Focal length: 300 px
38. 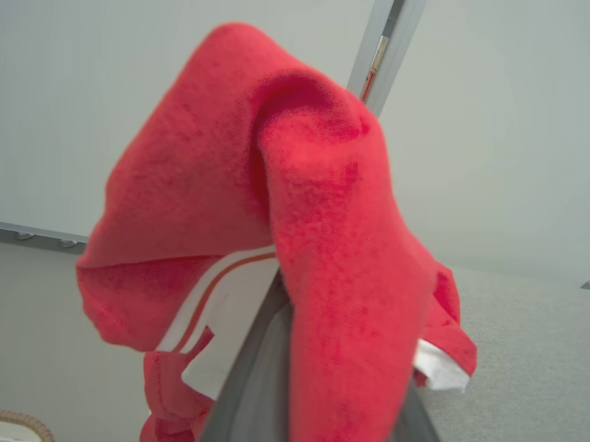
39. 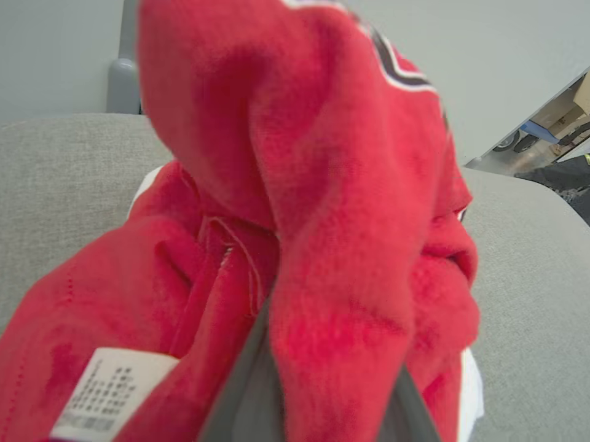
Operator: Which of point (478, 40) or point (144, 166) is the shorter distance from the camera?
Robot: point (144, 166)
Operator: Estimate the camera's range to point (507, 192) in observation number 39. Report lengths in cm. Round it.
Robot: 45 cm
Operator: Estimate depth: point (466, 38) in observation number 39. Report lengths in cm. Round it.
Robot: 54 cm
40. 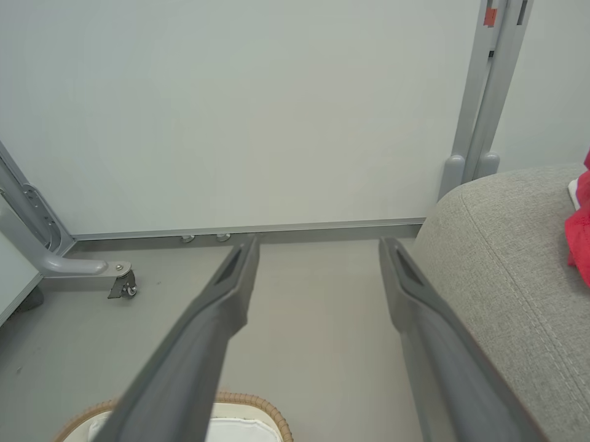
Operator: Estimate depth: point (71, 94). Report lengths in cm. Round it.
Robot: 57 cm
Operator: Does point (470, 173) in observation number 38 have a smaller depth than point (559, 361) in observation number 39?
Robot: no
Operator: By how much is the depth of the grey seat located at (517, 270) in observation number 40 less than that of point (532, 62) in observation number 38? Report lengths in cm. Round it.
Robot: 31 cm
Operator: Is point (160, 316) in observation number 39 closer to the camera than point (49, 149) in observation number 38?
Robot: yes
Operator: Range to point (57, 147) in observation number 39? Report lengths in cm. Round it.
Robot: 17 cm
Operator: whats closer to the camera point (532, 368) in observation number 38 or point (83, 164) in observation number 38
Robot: point (532, 368) in observation number 38
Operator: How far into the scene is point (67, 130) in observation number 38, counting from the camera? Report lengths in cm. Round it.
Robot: 58 cm
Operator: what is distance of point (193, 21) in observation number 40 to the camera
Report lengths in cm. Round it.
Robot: 48 cm
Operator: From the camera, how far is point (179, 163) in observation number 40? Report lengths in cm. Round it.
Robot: 65 cm
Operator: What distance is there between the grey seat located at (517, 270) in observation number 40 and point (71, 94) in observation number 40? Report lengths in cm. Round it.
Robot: 74 cm
